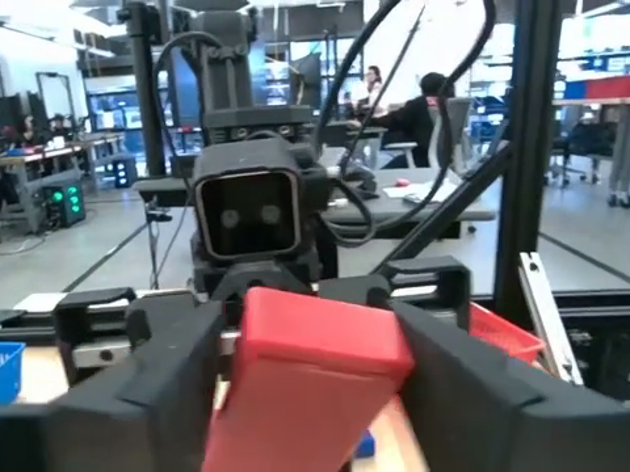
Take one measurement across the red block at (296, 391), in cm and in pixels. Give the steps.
Actual span ≈ 3.2 cm
Endpoints: (232, 379), (381, 407)
Span in pixels = √((381 - 232)² + (407 - 379)²) = 152 px
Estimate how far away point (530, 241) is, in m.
0.498
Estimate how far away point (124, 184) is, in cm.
539.6
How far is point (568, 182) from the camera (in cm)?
458.1
